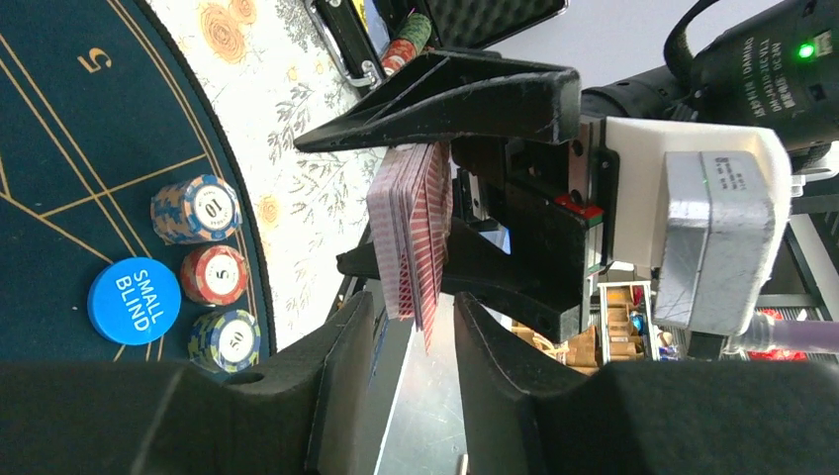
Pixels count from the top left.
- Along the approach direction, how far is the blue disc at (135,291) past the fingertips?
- Still 5.1 centimeters.
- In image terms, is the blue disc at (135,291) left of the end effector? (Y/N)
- Y.
